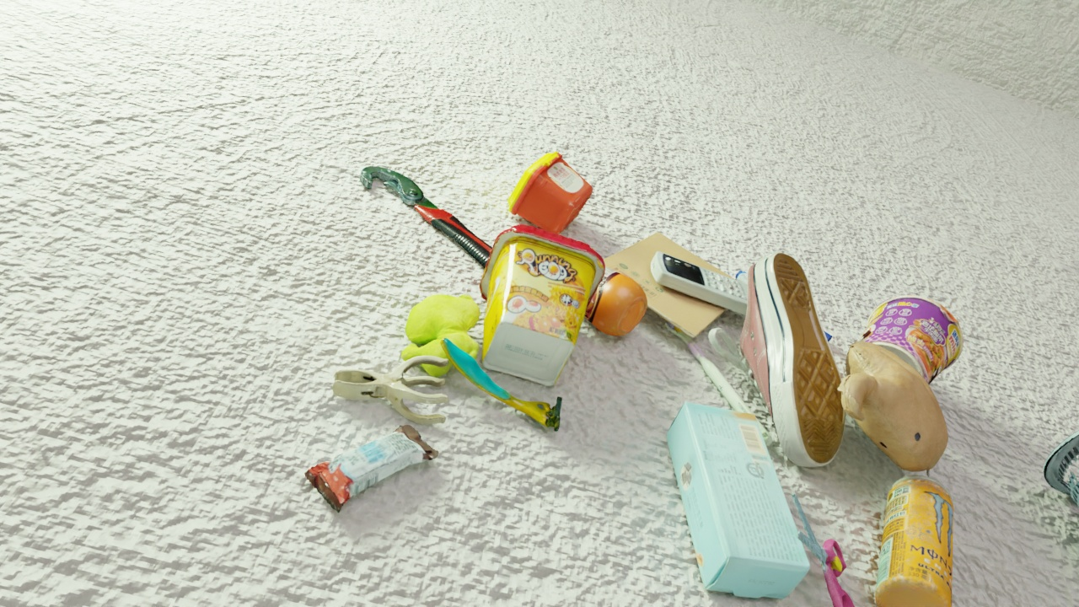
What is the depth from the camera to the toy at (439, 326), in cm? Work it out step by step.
Edges: (440, 294), (440, 377)
Actual size across the line of sight ≈ 8.0 cm
Size in the image = 377 - 294 = 83 px
Focal length ≈ 770 px
Depth = focal length * actual size / size in the image = 770 * 8.0 / 83 = 74.2 cm
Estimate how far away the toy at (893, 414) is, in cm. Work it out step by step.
Edges: (847, 355), (943, 453)
Actual size across the line of sight ≈ 13.7 cm
Size in the image = sqrt((943 - 847)^2 + (453 - 355)^2) = 137 px
Depth = focal length * actual size / size in the image = 770 * 13.7 / 137 = 77.0 cm
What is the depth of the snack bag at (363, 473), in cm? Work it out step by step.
Edges: (318, 491), (420, 435)
Actual size across the line of sight ≈ 9.1 cm
Size in the image = sqrt((420 - 318)^2 + (491 - 435)^2) = 116 px
Depth = focal length * actual size / size in the image = 770 * 9.1 / 116 = 60.4 cm
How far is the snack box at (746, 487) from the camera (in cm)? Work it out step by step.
Edges: (710, 406), (760, 598)
Actual size across the line of sight ≈ 17.5 cm
Size in the image = sqrt((760 - 710)^2 + (598 - 406)^2) = 198 px
Depth = focal length * actual size / size in the image = 770 * 17.5 / 198 = 68.1 cm
